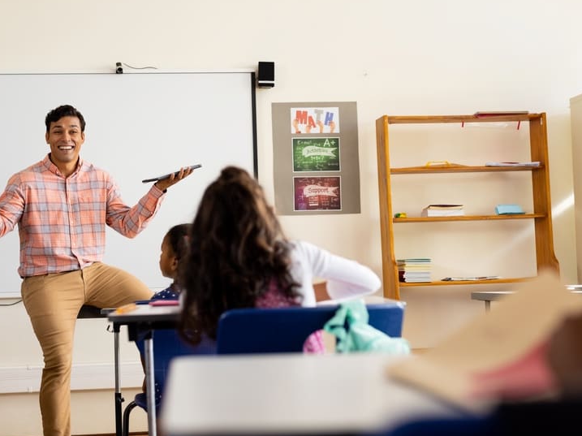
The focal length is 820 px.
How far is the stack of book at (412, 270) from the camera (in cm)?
459.4
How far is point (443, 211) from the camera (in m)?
4.633
